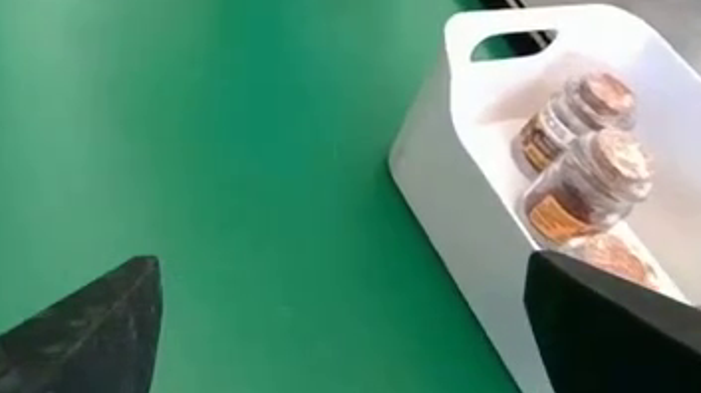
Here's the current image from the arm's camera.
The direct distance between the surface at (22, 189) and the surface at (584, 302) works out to 9 in.
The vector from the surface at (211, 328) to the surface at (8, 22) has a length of 7 in.
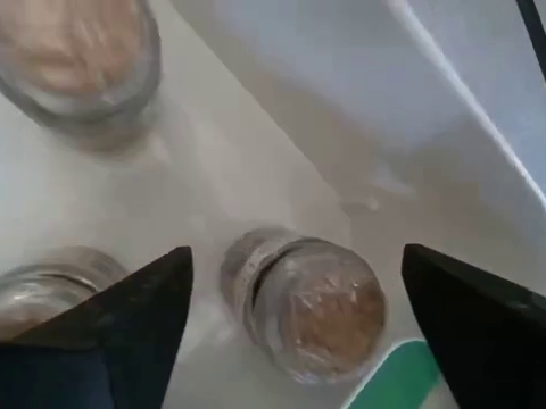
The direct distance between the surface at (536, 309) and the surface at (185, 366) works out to 5 in.
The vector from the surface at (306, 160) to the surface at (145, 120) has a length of 3 in.
